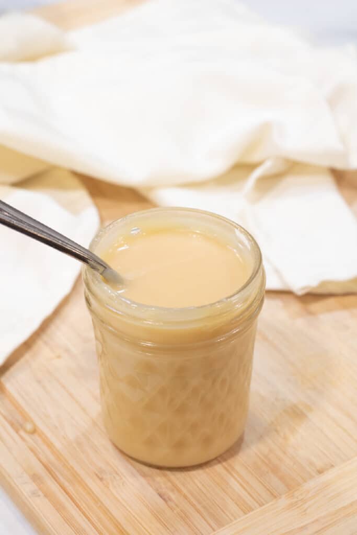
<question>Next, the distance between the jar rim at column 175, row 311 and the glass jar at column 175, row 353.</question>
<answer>It's about 0.8 inches.</answer>
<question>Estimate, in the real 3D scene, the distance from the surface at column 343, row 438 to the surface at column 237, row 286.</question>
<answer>Just about 3.7 inches.</answer>
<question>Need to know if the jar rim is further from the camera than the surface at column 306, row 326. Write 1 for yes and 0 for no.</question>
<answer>0</answer>
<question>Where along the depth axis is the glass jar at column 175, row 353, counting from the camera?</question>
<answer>Looks like 17.6 inches.</answer>
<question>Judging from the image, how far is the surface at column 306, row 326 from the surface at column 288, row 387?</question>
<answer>Straight line: 1.8 inches.</answer>
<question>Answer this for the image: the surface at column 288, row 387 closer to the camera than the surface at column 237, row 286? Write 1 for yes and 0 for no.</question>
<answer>0</answer>
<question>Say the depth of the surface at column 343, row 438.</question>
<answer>19.9 inches.</answer>
